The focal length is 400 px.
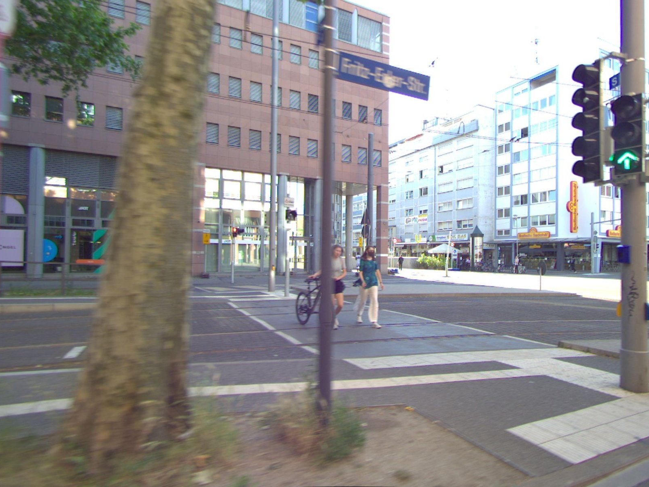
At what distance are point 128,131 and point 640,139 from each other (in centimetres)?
505

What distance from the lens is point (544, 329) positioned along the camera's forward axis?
7637 mm

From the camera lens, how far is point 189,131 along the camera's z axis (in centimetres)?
294

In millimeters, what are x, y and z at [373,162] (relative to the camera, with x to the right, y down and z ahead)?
(3949, -6204, 31504)

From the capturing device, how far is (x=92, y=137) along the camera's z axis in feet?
77.2

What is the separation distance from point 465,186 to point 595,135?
54.2 meters

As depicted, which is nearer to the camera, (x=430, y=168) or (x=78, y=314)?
(x=78, y=314)

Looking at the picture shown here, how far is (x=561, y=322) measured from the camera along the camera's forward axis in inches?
332

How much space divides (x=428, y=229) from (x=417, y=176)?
9083 mm

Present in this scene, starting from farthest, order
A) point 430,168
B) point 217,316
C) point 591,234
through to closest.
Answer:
point 430,168, point 591,234, point 217,316

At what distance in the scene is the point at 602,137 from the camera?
15.0 feet

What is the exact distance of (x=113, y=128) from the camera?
279 centimetres

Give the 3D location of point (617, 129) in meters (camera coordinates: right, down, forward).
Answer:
(3.14, -1.18, 4.08)

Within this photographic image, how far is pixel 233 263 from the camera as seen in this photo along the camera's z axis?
27391 millimetres

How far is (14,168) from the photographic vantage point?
22.3m

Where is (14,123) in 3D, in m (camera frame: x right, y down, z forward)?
(-16.13, -6.01, 22.14)

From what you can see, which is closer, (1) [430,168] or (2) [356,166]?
(2) [356,166]

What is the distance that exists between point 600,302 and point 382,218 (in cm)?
2067

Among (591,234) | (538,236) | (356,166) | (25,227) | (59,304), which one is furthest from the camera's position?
(538,236)

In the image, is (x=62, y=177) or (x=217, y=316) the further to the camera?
(x=62, y=177)

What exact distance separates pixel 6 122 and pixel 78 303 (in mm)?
16651

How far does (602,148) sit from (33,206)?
25868 millimetres

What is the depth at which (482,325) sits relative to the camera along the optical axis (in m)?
8.19
